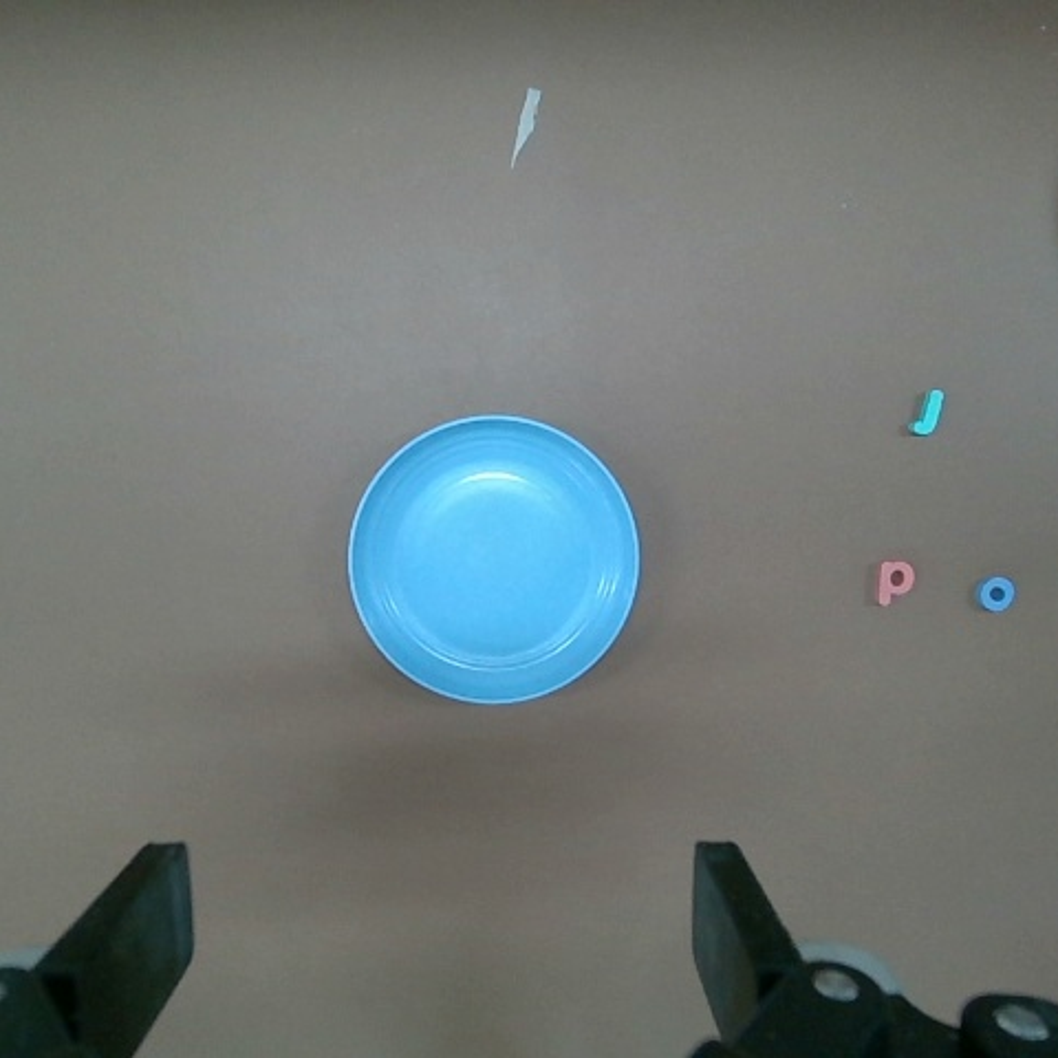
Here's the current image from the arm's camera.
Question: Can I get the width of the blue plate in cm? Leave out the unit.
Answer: 19.6

